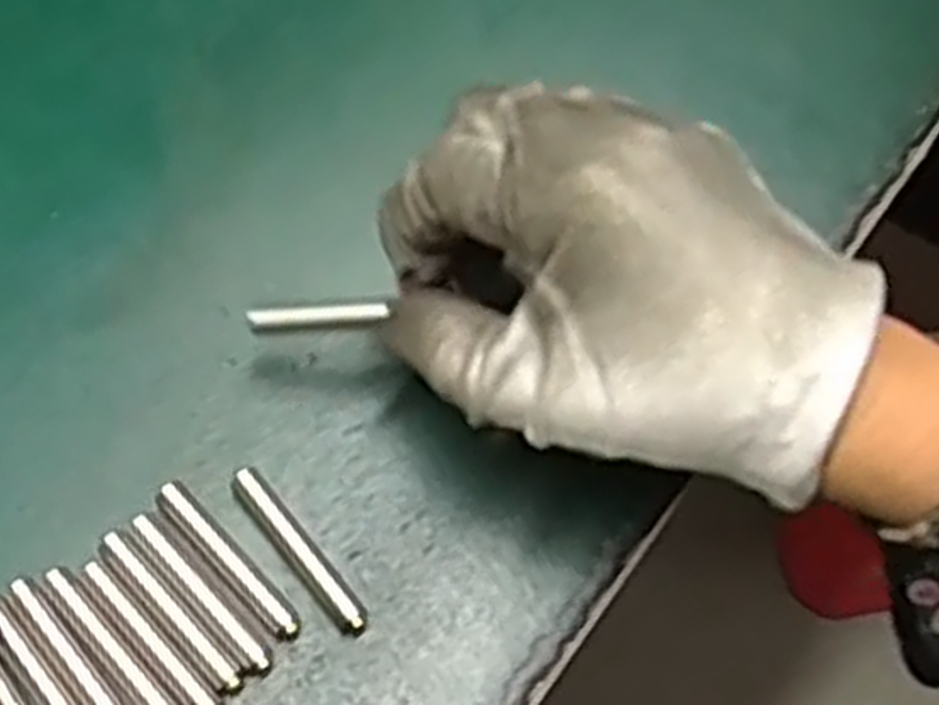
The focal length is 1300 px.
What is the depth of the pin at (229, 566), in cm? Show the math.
Edge pixels: (161, 487), (297, 635)
Actual size ~ 4.9 cm
Size in the image = sqrt((297 - 161)**2 + (635 - 487)**2) = 201 px
Depth = focal length * actual size / size in the image = 1300 * 4.9 / 201 = 31.7 cm
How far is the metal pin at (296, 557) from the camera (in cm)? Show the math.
Edge pixels: (237, 471), (363, 632)
Actual size ~ 5.0 cm
Size in the image = sqrt((363 - 237)**2 + (632 - 471)**2) = 204 px
Depth = focal length * actual size / size in the image = 1300 * 5.0 / 204 = 31.9 cm
